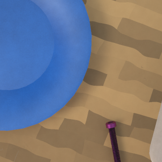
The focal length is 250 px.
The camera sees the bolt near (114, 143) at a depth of 21.7 centimeters.
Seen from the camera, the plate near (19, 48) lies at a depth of 22.1 centimeters.
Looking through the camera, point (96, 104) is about 22.3 centimeters away.
